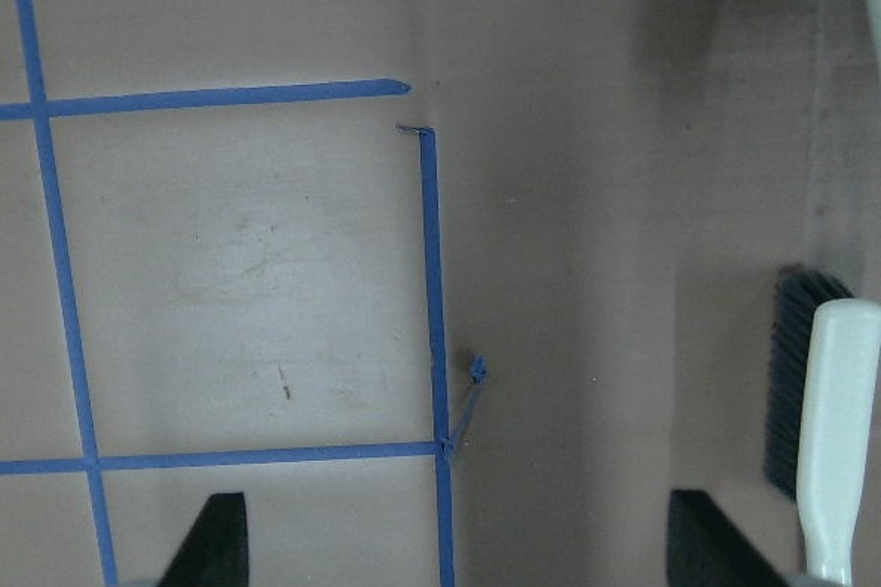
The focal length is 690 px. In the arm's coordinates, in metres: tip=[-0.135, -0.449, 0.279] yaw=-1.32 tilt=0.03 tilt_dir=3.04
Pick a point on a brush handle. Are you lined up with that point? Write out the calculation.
Brush handle: at (846, 329)
Spot straight below the gripper: (436, 284)
Error right in the picture ≈ 0.231 m
Error up in the picture ≈ -0.020 m
Picture right, in the arm's axes = (cos(yaw), sin(yaw)) = (cos(-1.32), sin(-1.32)) = (0.248, -0.969)
Picture up, in the arm's axes = (-sin(yaw), cos(yaw)) = (0.969, 0.248)
Move = error right × picture right + error up × picture up = 0.231 × (0.248, -0.969) + (-0.020) × (0.969, 0.248) = (0.038, -0.229) m
Target = tip + move = (-0.135, -0.449) + (0.038, -0.229) = (-0.097, -0.678) m
Distance to move = √(0.038² + (-0.229)²) = 0.232 m
Lined up (within 0.02 m)? 0.232 ≥ 0.02, so no
